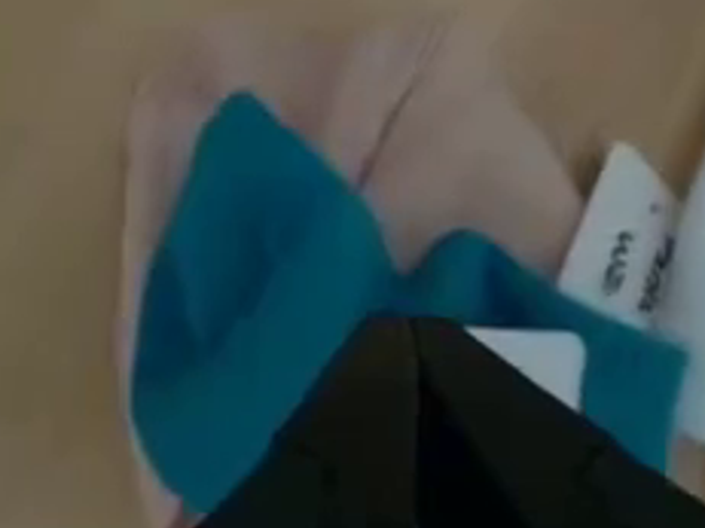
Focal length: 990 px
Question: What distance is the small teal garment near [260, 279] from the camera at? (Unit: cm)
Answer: 19.0

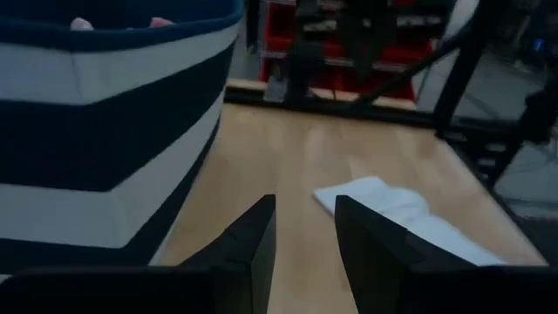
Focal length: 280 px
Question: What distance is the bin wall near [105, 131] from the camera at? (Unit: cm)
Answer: 16.1

